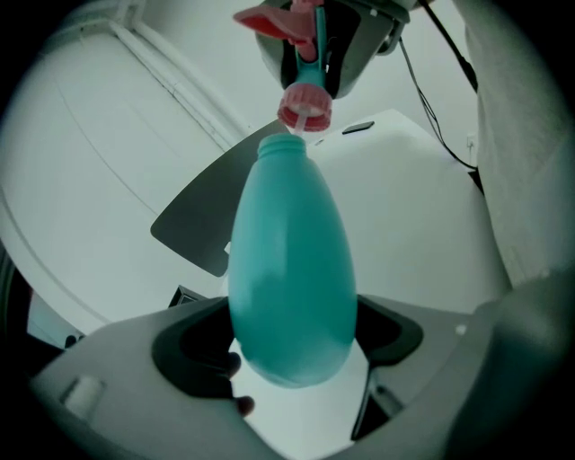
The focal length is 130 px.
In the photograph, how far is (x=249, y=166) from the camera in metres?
0.47

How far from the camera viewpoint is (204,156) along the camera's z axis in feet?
1.90

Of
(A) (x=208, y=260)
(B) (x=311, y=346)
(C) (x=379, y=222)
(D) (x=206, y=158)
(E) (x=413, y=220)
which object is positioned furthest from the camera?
(D) (x=206, y=158)

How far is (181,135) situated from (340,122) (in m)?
0.83

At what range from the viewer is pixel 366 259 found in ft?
0.60

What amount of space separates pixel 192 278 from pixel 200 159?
1.840 ft

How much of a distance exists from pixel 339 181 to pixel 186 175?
636 millimetres

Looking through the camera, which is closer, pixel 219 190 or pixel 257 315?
pixel 257 315

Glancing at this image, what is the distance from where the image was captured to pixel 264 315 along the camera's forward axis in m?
0.07

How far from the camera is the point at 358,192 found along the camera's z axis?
275 millimetres

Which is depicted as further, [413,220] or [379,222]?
[379,222]

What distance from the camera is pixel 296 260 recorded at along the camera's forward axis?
6.5 centimetres

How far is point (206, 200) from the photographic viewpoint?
34.3cm

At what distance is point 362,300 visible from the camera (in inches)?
3.15

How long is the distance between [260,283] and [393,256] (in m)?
0.18

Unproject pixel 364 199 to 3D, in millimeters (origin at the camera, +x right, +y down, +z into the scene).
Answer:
(154, -63, 253)

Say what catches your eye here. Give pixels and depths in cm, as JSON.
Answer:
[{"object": "bottle", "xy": [289, 270], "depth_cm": 6.5}]

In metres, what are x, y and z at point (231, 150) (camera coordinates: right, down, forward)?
(-0.200, -0.277, 0.411)
